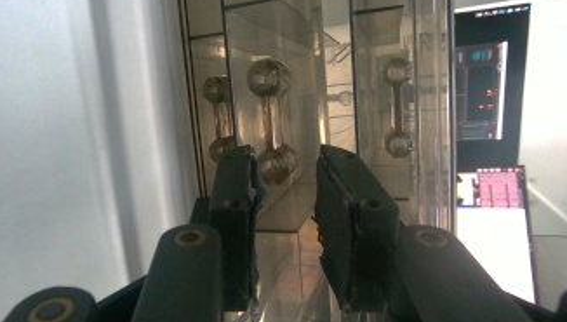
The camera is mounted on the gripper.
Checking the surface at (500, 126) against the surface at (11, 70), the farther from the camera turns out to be the surface at (500, 126).
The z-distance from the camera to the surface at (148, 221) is 5.4 inches.
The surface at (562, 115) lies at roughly 93.4 inches from the camera.
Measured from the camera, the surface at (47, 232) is 3.8 inches away.
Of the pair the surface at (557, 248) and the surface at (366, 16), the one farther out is the surface at (557, 248).
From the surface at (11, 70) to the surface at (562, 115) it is 113.1 inches.
